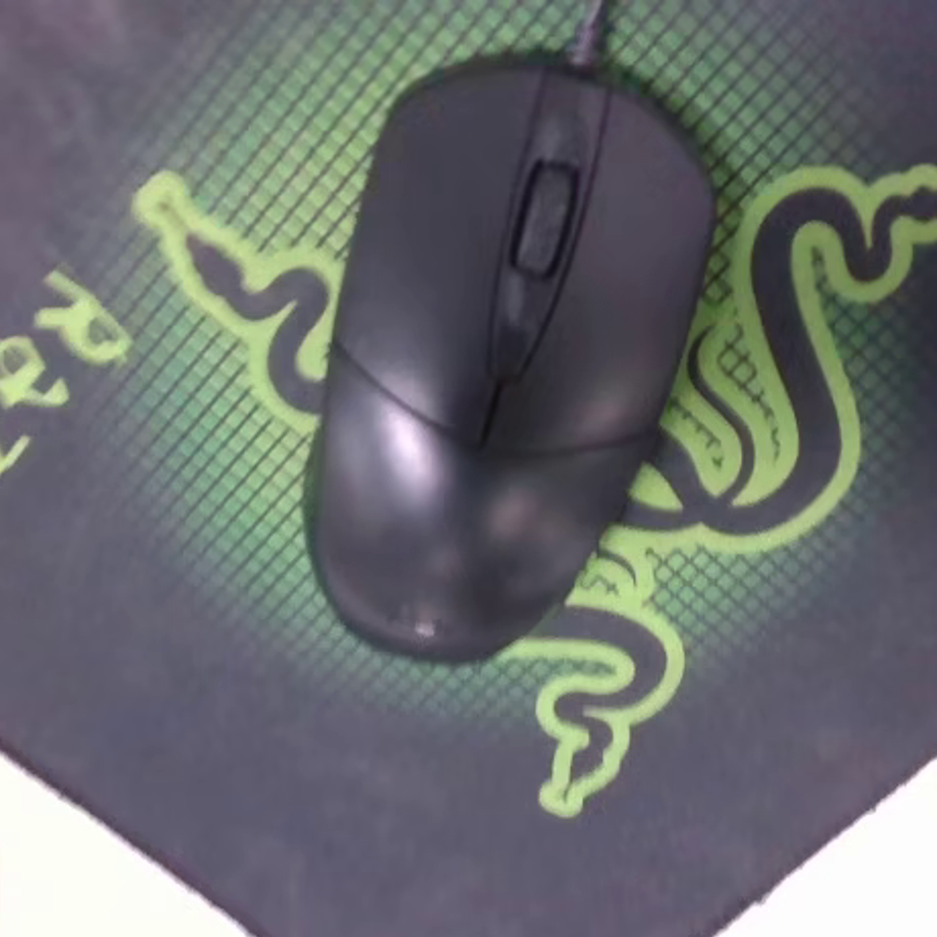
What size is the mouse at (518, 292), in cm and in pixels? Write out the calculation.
Real size ~ 10.6 cm
Edges: (432, 660), (572, 64)
Size in the image = sqrt((572 - 432)**2 + (660 - 64)**2) = 612 px
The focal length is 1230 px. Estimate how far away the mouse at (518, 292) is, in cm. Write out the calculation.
Depth = focal length * real size / size in the image = 1230 * 10.6 / 612 = 21.3 cm
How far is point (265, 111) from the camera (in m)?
0.217
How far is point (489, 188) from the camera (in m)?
0.196
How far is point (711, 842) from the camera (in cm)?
26.9
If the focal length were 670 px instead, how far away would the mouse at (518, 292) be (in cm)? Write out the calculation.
Depth = focal length * real size / size in the image = 670 * 10.6 / 612 = 11.6 cm
